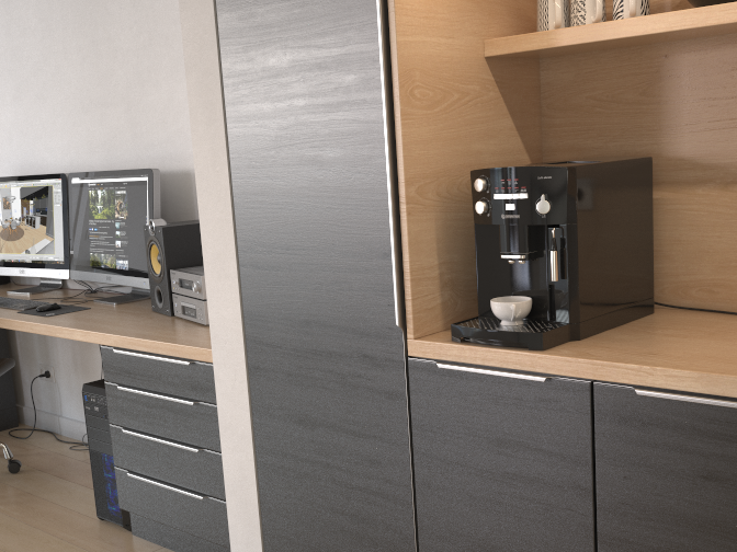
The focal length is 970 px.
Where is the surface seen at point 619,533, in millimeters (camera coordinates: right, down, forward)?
(523, 539, 2023)

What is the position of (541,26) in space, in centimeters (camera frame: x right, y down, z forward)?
(43, -62, 246)

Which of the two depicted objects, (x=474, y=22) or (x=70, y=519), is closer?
(x=474, y=22)

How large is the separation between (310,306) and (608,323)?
76 centimetres

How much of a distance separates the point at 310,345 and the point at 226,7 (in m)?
0.93

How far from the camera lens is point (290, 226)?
2.56 metres

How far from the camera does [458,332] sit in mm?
2260

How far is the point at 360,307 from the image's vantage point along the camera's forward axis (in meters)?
2.43

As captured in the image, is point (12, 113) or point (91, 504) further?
point (12, 113)

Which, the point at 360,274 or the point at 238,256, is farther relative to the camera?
the point at 238,256

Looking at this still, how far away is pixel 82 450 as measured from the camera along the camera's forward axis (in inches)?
176

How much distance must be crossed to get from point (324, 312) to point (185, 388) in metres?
0.70

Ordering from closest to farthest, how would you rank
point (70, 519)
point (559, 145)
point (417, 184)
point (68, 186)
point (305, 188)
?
point (417, 184) < point (305, 188) < point (559, 145) < point (70, 519) < point (68, 186)

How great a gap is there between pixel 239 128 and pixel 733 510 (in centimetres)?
156

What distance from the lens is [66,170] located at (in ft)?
14.4

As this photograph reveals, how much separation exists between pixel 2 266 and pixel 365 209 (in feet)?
9.08

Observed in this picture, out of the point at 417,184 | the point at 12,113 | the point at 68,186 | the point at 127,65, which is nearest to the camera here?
the point at 417,184

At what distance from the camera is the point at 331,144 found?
2419 mm

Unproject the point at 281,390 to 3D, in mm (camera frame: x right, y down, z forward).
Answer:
(-242, 319, 2685)

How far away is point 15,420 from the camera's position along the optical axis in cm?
495

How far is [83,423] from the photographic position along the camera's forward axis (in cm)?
460

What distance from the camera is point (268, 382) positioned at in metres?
2.72

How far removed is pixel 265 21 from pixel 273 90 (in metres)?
0.17
